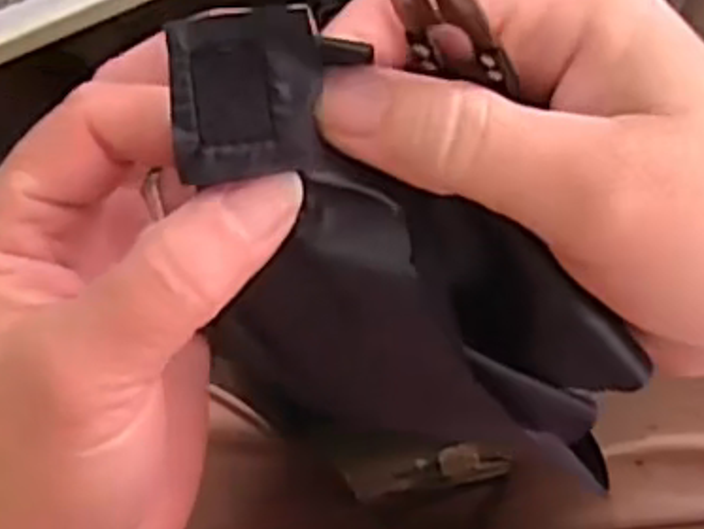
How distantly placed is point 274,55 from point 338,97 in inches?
0.67

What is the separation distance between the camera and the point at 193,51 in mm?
208

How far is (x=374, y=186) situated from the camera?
223mm

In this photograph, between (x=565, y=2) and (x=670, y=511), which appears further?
(x=670, y=511)

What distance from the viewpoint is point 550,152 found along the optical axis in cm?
20.5

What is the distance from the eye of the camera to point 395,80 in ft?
0.69

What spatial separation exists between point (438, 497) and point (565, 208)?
41.8 cm

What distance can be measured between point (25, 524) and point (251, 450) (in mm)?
284

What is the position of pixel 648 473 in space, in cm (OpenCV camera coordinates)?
(12.4, 8.7, 46.0)

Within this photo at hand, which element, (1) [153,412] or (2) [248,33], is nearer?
(2) [248,33]

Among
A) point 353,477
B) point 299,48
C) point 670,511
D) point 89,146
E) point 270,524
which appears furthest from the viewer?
point 353,477

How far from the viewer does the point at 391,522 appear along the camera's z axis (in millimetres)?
587

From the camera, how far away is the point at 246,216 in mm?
214

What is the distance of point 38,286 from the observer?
0.23m

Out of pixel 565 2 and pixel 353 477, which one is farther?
pixel 353 477

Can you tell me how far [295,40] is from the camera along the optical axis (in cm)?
20.0

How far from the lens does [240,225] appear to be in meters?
0.21

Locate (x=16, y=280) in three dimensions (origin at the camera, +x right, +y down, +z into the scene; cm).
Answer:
(-7.1, 0.3, 22.6)

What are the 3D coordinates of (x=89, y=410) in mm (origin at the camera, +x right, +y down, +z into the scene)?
(-51, 28, 209)

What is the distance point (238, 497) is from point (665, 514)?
18.7 cm

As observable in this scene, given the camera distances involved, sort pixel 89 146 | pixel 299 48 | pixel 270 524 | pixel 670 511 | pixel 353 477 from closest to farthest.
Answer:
pixel 299 48, pixel 89 146, pixel 670 511, pixel 270 524, pixel 353 477
